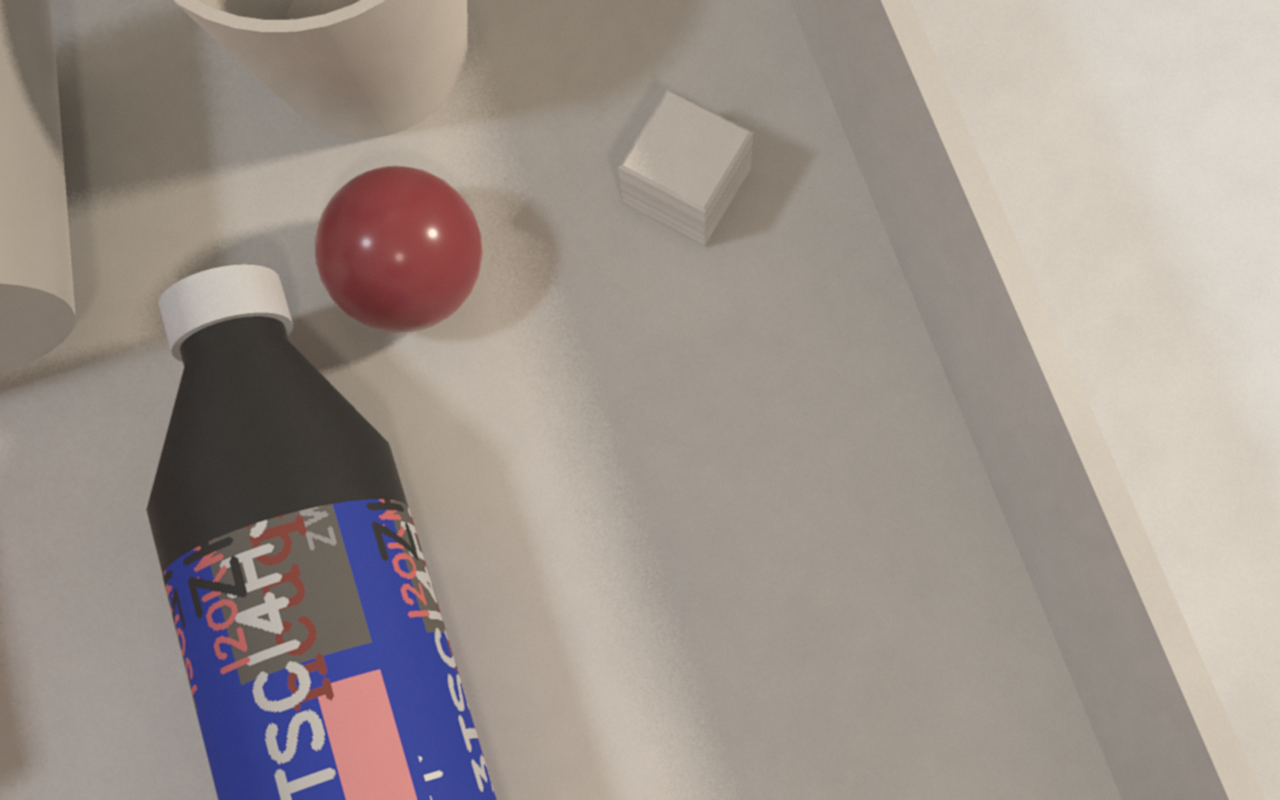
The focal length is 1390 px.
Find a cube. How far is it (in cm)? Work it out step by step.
Location: (686, 167)
Endpoints: (656, 221), (714, 112)
Span in pixels = √((714 - 656)² + (221 - 112)²) = 123 px
Physical span ≈ 3.3 cm
Depth = focal length · physical span / span in pixels = 1390 · 3.3 / 123 = 37.3 cm
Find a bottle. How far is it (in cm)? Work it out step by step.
Location: (297, 570)
Endpoints: (166, 590), (411, 517)
Span in pixels = √((411 - 166)² + (590 - 517)²) = 256 px
Physical span ≈ 5.6 cm
Depth = focal length · physical span / span in pixels = 1390 · 5.6 / 256 = 30.4 cm
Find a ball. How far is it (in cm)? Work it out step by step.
Location: (398, 249)
Endpoints: (315, 249), (482, 249)
Span in pixels = 482 - 315 = 167 px
Physical span ≈ 4.1 cm
Depth = focal length · physical span / span in pixels = 1390 · 4.1 / 167 = 34.1 cm
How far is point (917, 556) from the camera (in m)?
0.355
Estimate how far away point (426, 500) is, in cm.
36.4
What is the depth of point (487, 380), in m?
0.371
